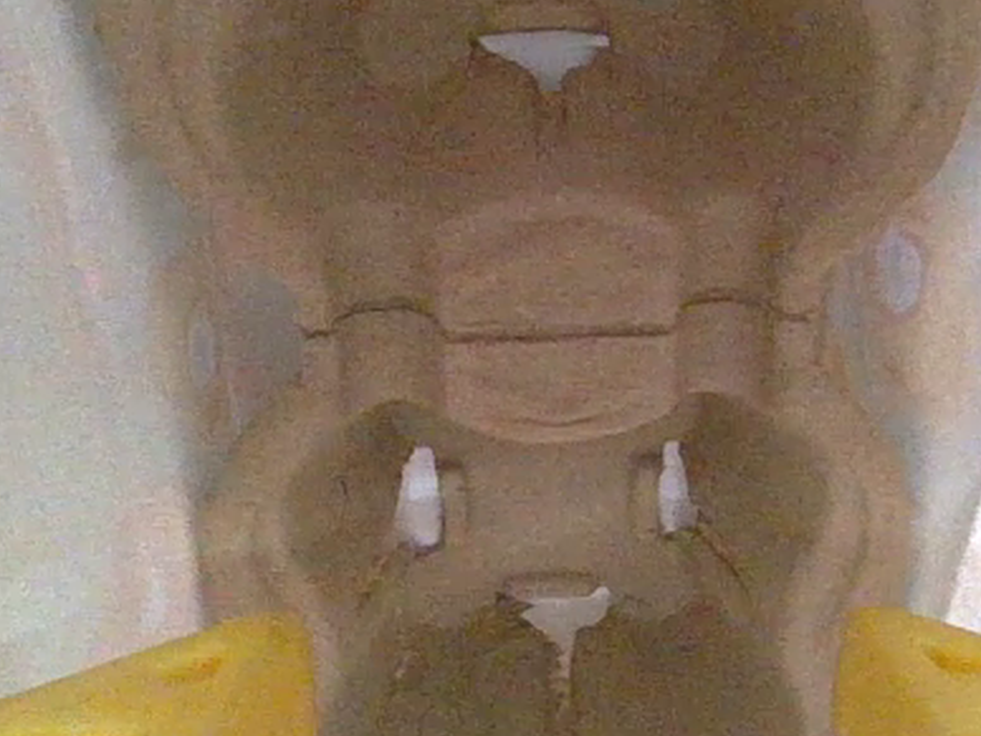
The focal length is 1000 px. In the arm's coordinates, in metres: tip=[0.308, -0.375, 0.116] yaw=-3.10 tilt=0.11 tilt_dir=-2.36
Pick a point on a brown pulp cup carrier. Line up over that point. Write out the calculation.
Brown pulp cup carrier: pixel (557, 319)
Where the gripper would land: (543, 419)
Gap right in the picture ≈ 0.003 m
Gap up in the picture ≈ 0.015 m
Picture right, in the arm's axes = (cos(yaw), sin(yaw)) = (cos(-3.10), sin(-3.10)) = (-0.999, -0.042)
Picture up, in the arm's axes = (-sin(yaw), cos(yaw)) = (0.042, -0.999)
Move = gap right × picture right + gap up × picture up = 0.003 × (-0.999, -0.042) + 0.015 × (0.042, -0.999) = (-0.002, -0.015) m
New position = tip + move = (0.308, -0.375) + (-0.002, -0.015) = (0.306, -0.390) m
Distance to move = √((-0.002)² + (-0.015)²) = 0.015 m
Lined up already (within 0.02 m)? 0.015 < 0.02, so yes
